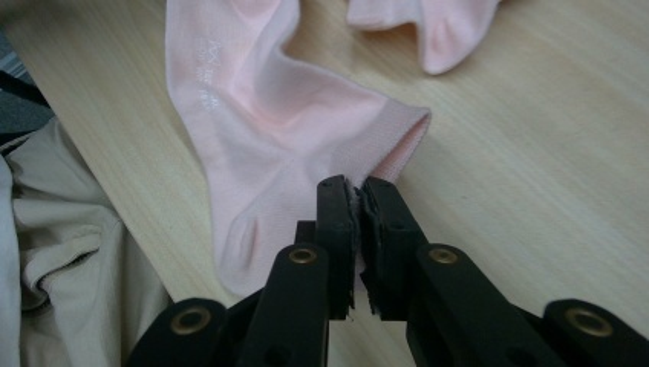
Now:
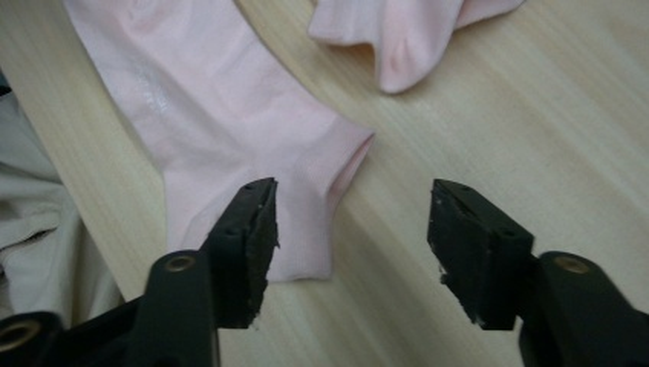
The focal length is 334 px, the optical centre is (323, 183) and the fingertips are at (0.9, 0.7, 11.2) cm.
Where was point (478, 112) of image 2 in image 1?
[530, 83]
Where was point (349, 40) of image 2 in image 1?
[391, 22]
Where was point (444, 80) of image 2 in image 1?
[488, 55]
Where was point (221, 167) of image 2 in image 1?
[261, 165]
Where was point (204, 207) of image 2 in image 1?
[243, 208]
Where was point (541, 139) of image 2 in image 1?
[603, 104]
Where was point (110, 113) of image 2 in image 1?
[151, 123]
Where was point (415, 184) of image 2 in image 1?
[472, 162]
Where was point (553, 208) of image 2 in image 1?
[630, 174]
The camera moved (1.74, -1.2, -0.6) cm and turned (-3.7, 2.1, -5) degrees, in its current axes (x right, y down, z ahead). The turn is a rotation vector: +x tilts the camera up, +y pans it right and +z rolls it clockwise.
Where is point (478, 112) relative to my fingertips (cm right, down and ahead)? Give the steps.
In image 1: (530, 83)
Lens distortion: small
Corrected for the turn = (530, 83) rotated by (3.7, -2.1, 5) degrees = (526, 80)
Shift in x = 526 - 478 = 48 px
Pixels from centre = 526 - 323 = 203 px
Depth = (focal length * move right - pixels from centre * move ahead) / shift = (334 * 1.74 - 203 * (-0.6)) / 48 = (581.16 - (-121.8)) / 48 = 702.96 / 48 = 14.6 cm
Right of the camera = (x - centre x) * depth / focal length = (478 - 323) * 14.6 / 334 = 6.8 cm
Down from the camera = (y - centre y) * depth / focal length = (112 - 183) * 14.6 / 334 = -3.1 cm
From the fingertips = (right, down, depth) - fingertips = (6.8, -3.1, 14.6) - (0.9, 0.7, 11.2) = (5.9, -3.8, 3.4) cm
If I closed now, would that point be between the fingertips? no
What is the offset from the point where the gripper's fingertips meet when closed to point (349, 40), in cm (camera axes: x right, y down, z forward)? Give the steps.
In image 1: (391, 22)
Lens distortion: small
Corrected for the turn = (391, 22) rotated by (3.7, -2.1, 5) degrees = (395, 2)
Shift in x = 395 - 349 = 46 px
Pixels from centre = 395 - 323 = 72 px
Depth = (focal length * move right - pixels from centre * move ahead) / shift = (334 * 1.74 - 72 * (-0.6)) / 46 = (581.16 - (-43.2)) / 46 = 624.36 / 46 = 13.6 cm
Right of the camera = (x - centre x) * depth / focal length = (349 - 323) * 13.6 / 334 = 1.1 cm
Down from the camera = (y - centre y) * depth / focal length = (40 - 183) * 13.6 / 334 = -5.8 cm
From the fingertips = (right, down, depth) - fingertips = (1.1, -5.8, 13.6) - (0.9, 0.7, 11.2) = (0.2, -6.5, 2.4) cm
If I closed now, would that point be between the fingertips? no
